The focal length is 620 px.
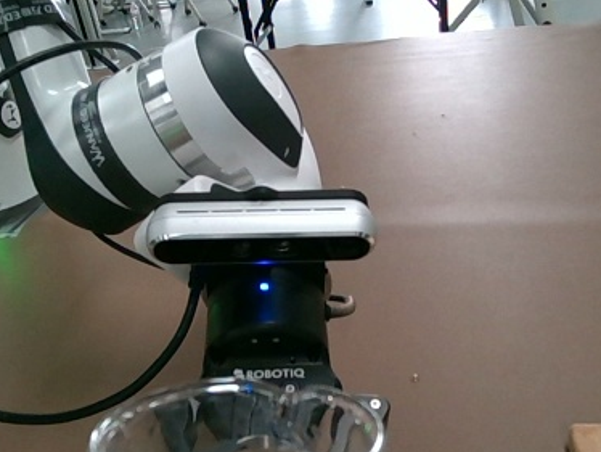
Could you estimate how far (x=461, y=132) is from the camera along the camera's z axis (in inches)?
34.31

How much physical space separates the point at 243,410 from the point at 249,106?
209mm

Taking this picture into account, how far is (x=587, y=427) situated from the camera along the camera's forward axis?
403mm

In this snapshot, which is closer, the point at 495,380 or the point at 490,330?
the point at 495,380

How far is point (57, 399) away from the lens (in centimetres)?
52.1

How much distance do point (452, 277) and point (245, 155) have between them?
33.4 centimetres

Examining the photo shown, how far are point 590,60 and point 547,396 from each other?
31.54 inches

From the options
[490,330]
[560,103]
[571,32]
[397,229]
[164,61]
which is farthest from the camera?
[571,32]

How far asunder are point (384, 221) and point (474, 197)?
112mm

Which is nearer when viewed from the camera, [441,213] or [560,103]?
[441,213]

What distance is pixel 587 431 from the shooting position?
1.310ft

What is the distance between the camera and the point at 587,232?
62.6 cm

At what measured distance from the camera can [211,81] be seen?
316 millimetres

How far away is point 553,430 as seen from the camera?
427mm

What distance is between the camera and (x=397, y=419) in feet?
1.495

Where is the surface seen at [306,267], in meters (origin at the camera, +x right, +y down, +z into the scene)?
(0.003, 0.020, 0.298)

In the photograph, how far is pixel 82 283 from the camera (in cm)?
66.8

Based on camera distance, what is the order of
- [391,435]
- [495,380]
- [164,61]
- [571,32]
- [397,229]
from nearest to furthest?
1. [164,61]
2. [391,435]
3. [495,380]
4. [397,229]
5. [571,32]

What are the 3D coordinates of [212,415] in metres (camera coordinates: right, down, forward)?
(-0.019, 0.041, 0.134)

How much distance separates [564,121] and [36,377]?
0.731 meters

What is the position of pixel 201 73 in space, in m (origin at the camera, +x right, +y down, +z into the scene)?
(-0.050, -0.078, 0.319)

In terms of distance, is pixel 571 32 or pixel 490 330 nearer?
pixel 490 330
